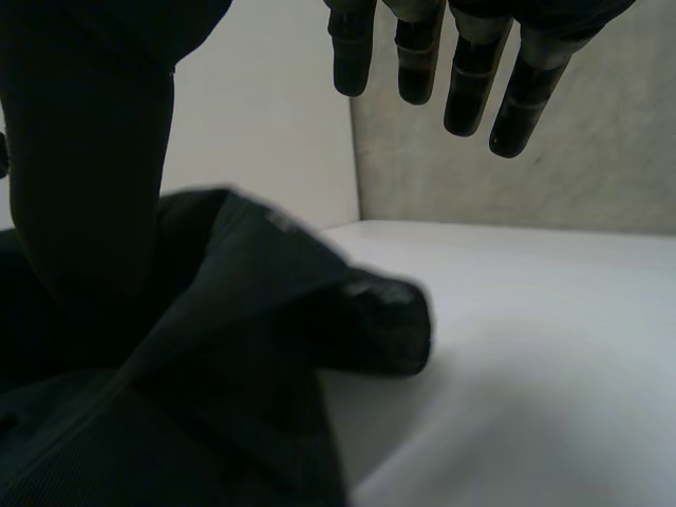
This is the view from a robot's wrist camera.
Input: What's the spatial distance between the spot at (x=562, y=146) and the spot at (x=487, y=385)? Give it in cm.
Output: Estimated: 46cm.
Input: What's the spatial distance between the spot at (x=598, y=207) and the spot at (x=519, y=466)? Give it in cm.
Output: Estimated: 49cm.
Input: What's the spatial distance between the spot at (x=534, y=194) and the spot at (x=559, y=83)? Give it in cm.
Output: Estimated: 15cm.
Input: distance from camera to the spot at (x=499, y=482)? Give it in cm.
Output: The camera is 16cm from the spot at (x=499, y=482).
